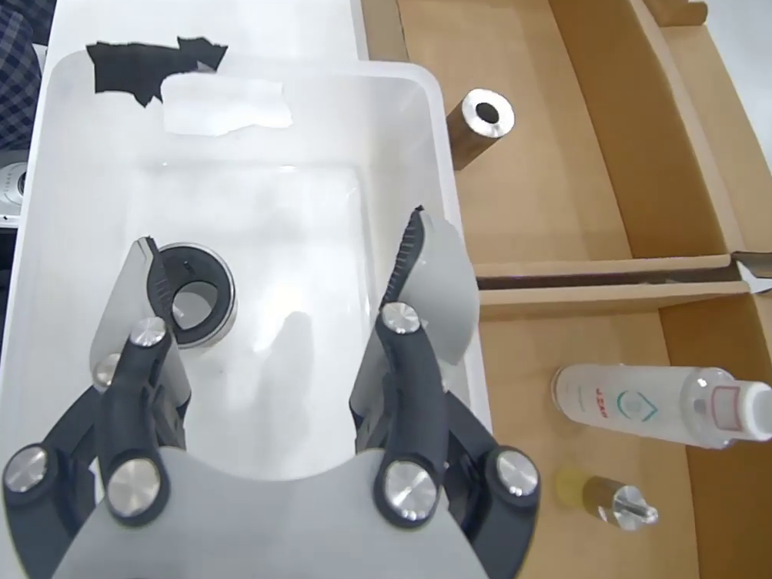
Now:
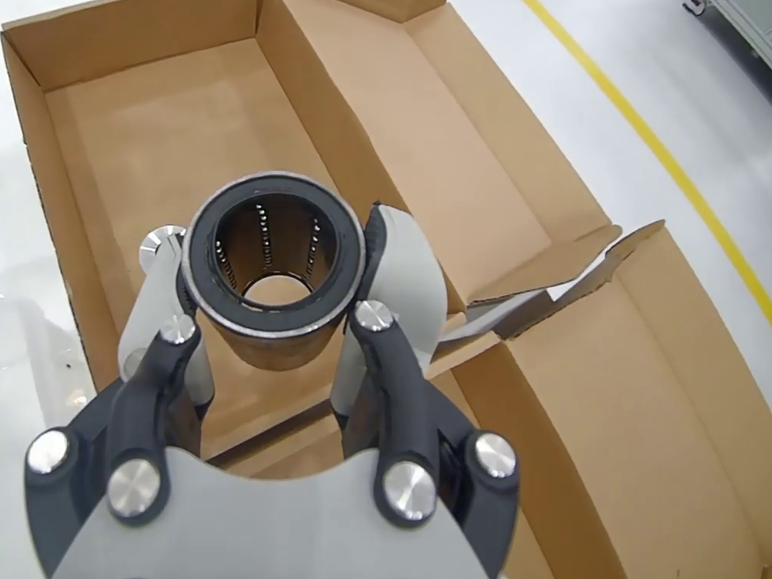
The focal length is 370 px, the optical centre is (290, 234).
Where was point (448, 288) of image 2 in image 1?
[713, 231]
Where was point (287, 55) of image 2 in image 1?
[586, 3]
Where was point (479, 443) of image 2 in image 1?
on the gripper
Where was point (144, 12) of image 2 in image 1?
out of view
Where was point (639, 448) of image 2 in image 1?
out of view
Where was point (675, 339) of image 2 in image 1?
out of view
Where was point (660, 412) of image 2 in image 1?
out of view
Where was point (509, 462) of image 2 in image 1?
on the gripper
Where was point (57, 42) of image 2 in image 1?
out of view
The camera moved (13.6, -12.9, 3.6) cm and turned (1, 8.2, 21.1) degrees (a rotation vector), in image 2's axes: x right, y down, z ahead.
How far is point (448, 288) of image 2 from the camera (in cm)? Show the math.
In image 1: (713, 231)
Lens distortion: too large to triangulate
Estimated depth ~ 22.9 cm
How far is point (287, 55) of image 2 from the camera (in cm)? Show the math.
In image 1: (586, 3)
Lens distortion: too large to triangulate
Estimated depth ~ 31.6 cm
